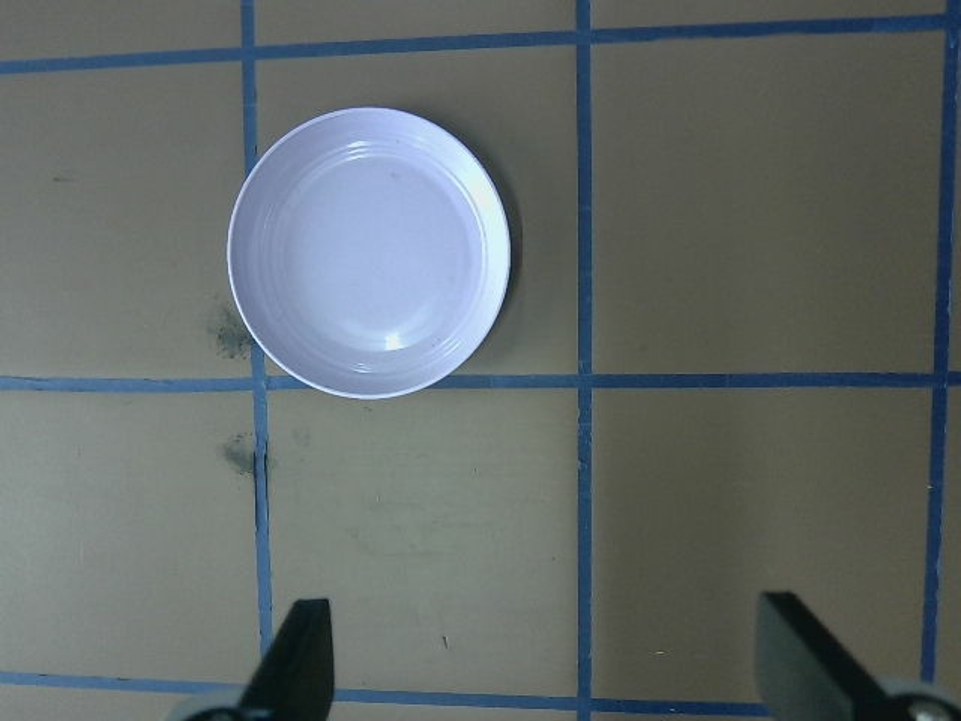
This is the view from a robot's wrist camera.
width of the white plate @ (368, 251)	19.8 centimeters
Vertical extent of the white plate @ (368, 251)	2.2 centimeters
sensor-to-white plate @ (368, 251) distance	50.4 centimeters
